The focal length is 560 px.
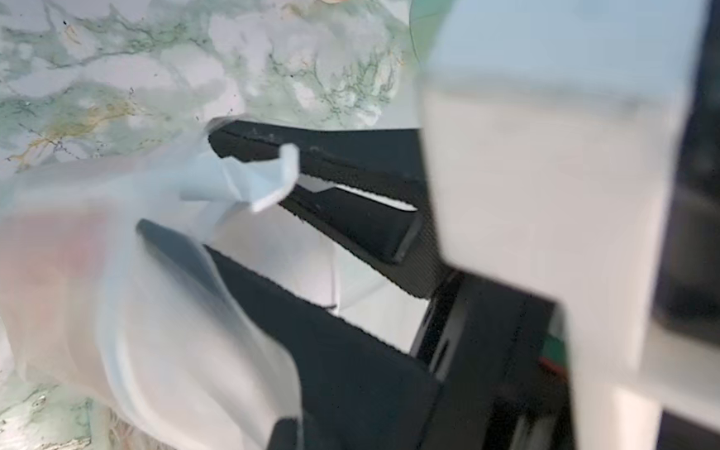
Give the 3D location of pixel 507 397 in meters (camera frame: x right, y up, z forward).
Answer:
(0.026, -0.029, 0.112)

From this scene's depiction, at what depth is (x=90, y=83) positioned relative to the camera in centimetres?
30.6

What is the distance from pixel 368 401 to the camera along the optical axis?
10.8 cm

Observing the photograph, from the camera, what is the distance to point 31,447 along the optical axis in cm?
29.4

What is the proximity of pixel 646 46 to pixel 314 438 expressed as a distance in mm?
70

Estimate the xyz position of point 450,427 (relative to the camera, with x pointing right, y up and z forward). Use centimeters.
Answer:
(1.5, -3.2, 10.6)

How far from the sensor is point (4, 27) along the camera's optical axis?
266 millimetres

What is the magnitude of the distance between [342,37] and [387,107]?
0.084m

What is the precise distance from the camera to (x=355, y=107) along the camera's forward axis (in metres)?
0.498

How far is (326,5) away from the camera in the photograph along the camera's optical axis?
1.528ft

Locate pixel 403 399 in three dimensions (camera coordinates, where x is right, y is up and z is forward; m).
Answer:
(0.007, -0.028, 0.108)

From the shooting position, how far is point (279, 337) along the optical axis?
0.383 feet

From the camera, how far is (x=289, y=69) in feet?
1.426

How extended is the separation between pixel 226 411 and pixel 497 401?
0.193 feet

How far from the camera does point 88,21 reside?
0.992ft
